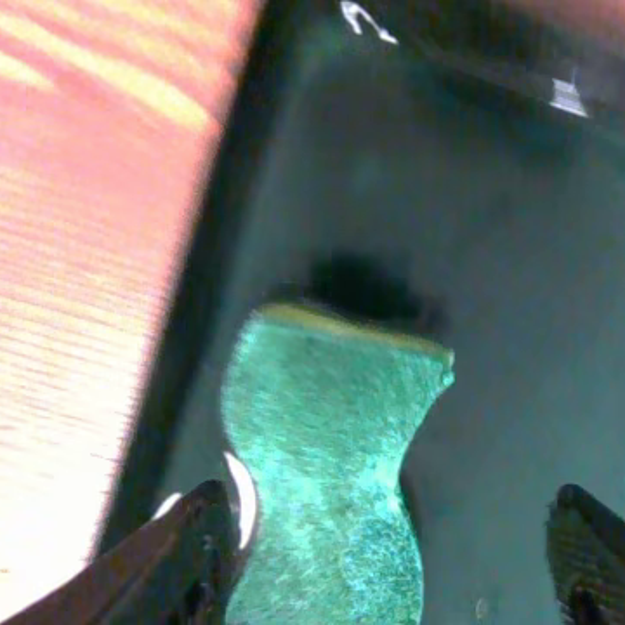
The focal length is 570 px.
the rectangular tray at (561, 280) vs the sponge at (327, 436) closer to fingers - The sponge
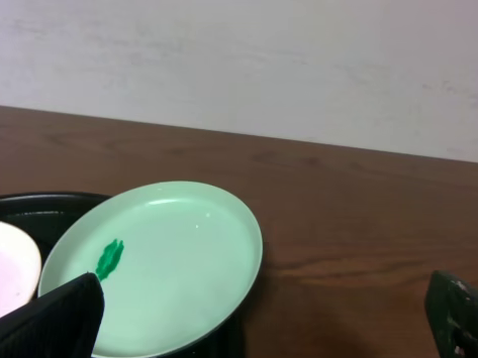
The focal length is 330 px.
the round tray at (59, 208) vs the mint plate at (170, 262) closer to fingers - The mint plate
